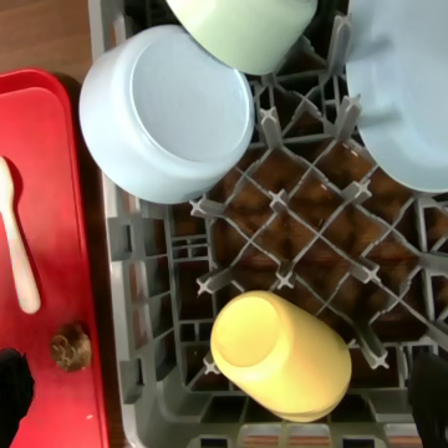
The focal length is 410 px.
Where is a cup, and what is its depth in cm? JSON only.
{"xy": [278, 355], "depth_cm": 23.0}
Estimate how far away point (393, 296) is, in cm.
30.1
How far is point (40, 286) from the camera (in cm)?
38.8
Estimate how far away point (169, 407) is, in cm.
30.5
